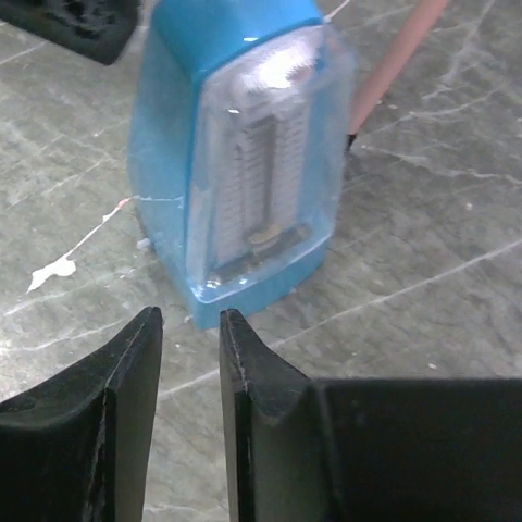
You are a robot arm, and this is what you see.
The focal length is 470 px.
<question>With the photo rotated by two full turns, is the metronome at (x=239, y=152) to the right or left of the pink stand leg at (x=397, y=49)? Format: JSON</question>
<answer>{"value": "left"}</answer>
<question>Suppose a lens blur is added that grows stronger with distance from the camera. Which of the metronome at (x=239, y=152) or the pink stand leg at (x=397, y=49) would be less blurred? Format: JSON</question>
<answer>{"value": "the metronome"}</answer>
<question>To retreat from the pink stand leg at (x=397, y=49), should a gripper at the image's centre head right or left in the picture? Format: JSON</question>
<answer>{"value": "left"}</answer>
<question>Pulled directly away from the camera, would the metronome at (x=239, y=152) lead the way ahead of the pink stand leg at (x=397, y=49)? Format: JSON</question>
<answer>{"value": "no"}</answer>
